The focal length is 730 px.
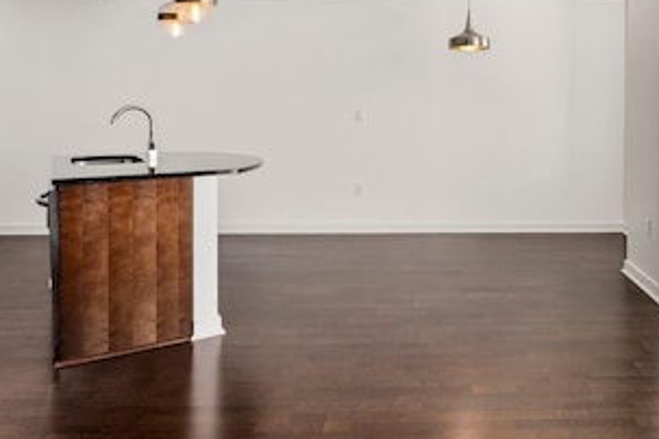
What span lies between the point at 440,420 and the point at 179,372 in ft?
4.62

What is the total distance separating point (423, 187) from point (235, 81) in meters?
2.16

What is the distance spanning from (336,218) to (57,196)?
3833 millimetres

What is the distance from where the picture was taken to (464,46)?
20.3ft

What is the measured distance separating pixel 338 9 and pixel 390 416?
16.5ft

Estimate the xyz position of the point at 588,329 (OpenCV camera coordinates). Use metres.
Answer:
(1.50, 0.64, 4.18)

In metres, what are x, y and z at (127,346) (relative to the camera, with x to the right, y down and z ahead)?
(-1.02, 0.64, 4.22)

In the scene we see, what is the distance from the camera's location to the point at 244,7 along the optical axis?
7.37 metres

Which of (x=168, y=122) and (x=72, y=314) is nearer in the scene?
(x=72, y=314)

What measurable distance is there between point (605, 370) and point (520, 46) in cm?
433

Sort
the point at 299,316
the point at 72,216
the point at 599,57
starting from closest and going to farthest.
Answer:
the point at 72,216, the point at 299,316, the point at 599,57

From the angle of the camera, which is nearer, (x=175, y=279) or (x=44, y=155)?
(x=175, y=279)

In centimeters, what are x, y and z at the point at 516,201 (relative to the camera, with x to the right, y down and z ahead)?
(190, -18, 728)

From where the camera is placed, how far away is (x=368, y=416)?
10.5 feet

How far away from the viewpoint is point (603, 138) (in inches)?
277

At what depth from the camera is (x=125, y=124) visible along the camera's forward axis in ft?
25.0

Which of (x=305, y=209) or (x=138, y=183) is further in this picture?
(x=305, y=209)

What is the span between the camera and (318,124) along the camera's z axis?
7483 millimetres

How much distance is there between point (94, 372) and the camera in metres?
3.98

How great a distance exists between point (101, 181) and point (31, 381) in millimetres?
975

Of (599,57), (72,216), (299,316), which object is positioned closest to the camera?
(72,216)

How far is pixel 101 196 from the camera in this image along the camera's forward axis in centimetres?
404

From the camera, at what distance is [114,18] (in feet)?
24.6
